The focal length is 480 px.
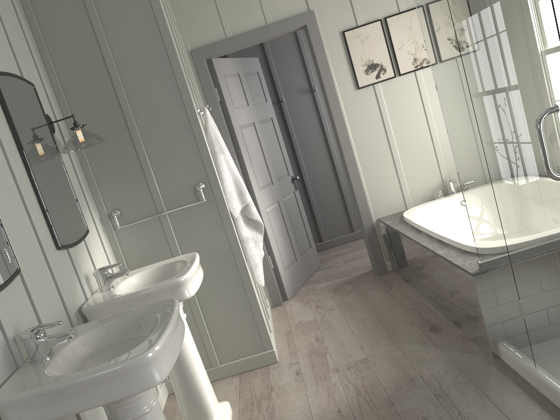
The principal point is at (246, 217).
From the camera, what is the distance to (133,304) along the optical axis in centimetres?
222

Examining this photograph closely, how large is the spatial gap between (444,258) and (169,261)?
1528 mm

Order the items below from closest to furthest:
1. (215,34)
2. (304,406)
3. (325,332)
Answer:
(304,406), (325,332), (215,34)

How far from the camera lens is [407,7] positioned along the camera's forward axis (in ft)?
12.3

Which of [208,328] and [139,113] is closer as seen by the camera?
[139,113]

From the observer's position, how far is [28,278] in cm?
190

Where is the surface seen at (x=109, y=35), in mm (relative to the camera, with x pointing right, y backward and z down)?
(-791, -2804, -1054)

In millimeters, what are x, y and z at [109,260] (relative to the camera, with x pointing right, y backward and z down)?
(-805, -2851, 254)

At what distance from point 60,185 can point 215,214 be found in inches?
36.0

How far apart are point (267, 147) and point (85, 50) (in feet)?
6.35

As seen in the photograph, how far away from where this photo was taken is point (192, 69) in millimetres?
3812

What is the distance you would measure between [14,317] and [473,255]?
2202mm

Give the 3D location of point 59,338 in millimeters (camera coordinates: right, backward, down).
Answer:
(-643, -1661, 415)

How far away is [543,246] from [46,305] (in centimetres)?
193

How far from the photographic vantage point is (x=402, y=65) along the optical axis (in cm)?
380

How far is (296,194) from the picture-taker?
183 inches

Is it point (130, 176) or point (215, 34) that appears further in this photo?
point (215, 34)

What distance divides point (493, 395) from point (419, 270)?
118cm

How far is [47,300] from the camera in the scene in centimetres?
201

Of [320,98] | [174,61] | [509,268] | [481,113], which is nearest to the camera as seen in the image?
[481,113]

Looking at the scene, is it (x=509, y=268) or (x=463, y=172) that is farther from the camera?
(x=463, y=172)

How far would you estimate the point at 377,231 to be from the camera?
401 cm

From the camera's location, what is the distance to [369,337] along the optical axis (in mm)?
3036
